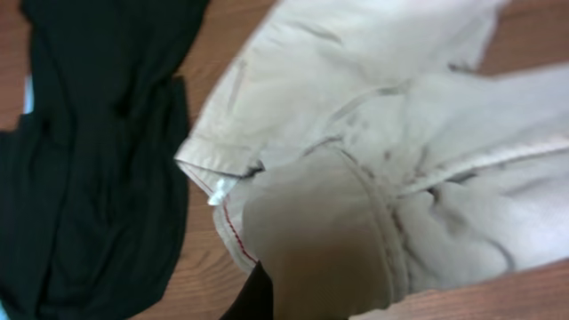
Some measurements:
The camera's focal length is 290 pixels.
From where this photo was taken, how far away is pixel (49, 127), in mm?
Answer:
Its depth is about 431 millimetres.
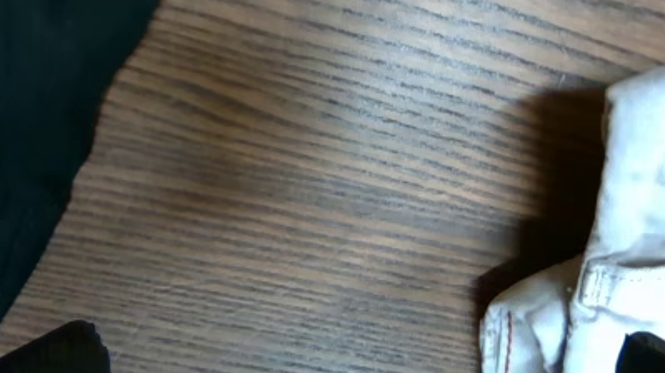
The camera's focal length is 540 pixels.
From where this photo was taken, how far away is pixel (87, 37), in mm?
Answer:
Its depth is about 137 millimetres.
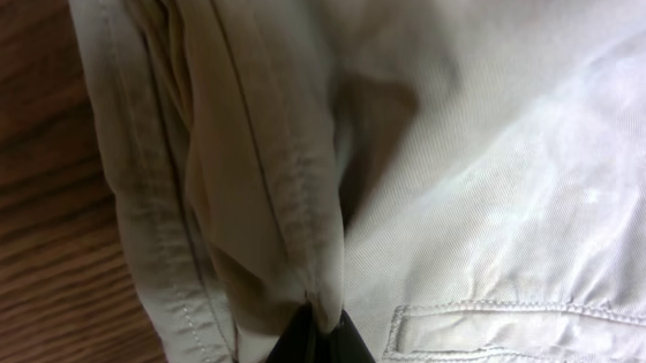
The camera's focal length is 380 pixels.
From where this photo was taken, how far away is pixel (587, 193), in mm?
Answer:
Its depth is about 129 millimetres.
